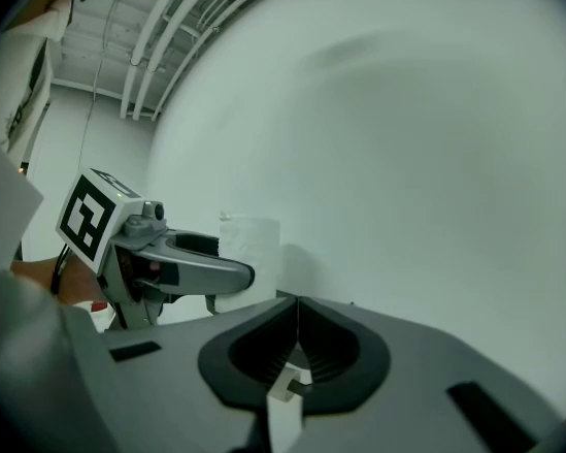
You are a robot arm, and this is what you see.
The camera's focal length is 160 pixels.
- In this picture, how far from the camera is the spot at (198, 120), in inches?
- Close to 19.5 inches.
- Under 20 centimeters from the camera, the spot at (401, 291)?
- Yep.
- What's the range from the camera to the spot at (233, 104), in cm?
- Depth: 34.2 centimeters.
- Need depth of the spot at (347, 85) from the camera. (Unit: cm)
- About 16.6 centimeters from the camera.
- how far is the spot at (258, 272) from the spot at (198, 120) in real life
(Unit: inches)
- Estimated: 25.7 inches.
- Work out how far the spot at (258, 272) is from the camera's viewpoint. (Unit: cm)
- Roughly 13.8 centimeters from the viewpoint.
